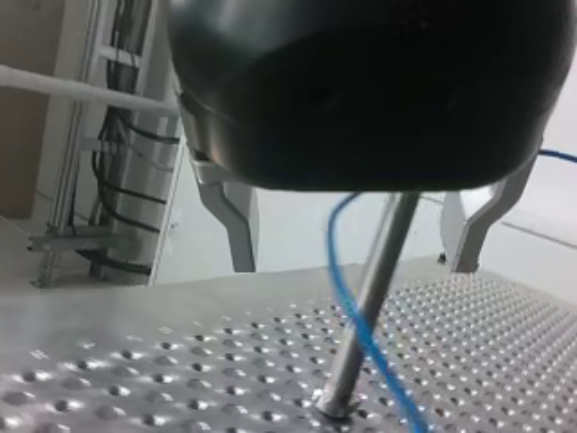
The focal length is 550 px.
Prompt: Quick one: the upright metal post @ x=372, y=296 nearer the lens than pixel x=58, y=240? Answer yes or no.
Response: Yes

